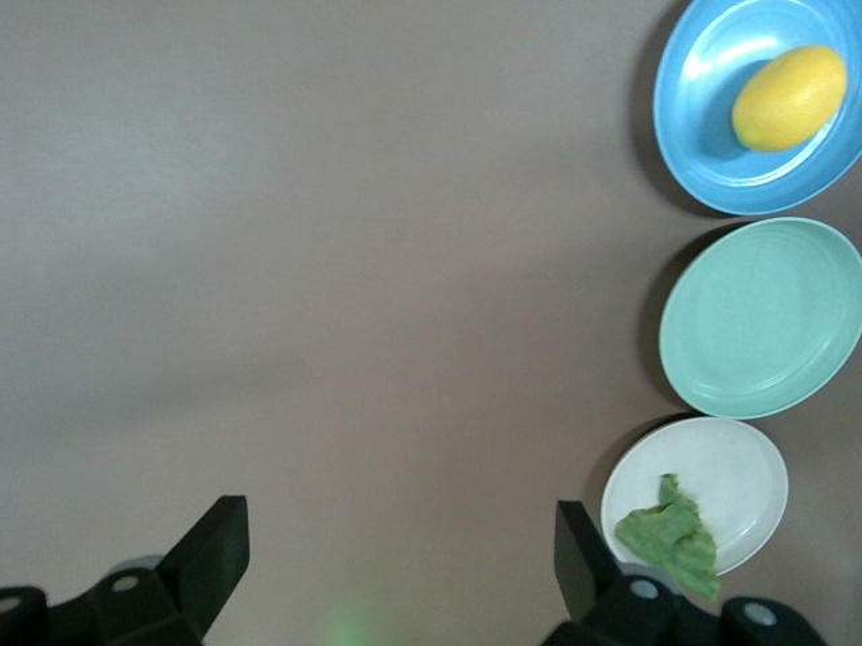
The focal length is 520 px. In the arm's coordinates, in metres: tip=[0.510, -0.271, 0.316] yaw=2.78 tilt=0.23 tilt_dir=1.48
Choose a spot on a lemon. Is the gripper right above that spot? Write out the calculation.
Lemon: pixel (795, 94)
Spot straight below the gripper: (400, 288)
Error right in the picture: about 0.288 m
Error up in the picture: about 0.152 m
Picture right, in the arm's axes = (cos(yaw), sin(yaw)) = (cos(2.78), sin(2.78)) = (-0.935, 0.354)
Picture up, in the arm's axes = (-sin(yaw), cos(yaw)) = (-0.354, -0.935)
Move = error right * picture right + error up * picture up = 0.288 * (-0.935, 0.354) + 0.152 * (-0.354, -0.935) = (-0.323, -0.040) m
New position = tip + move = (0.510, -0.271) + (-0.323, -0.040) = (0.187, -0.311) m
Distance to move = sqrt((-0.323)^2 + (-0.040)^2) = 0.325 m
Lined up (within 0.02 m)? 0.325 >= 0.02, so no
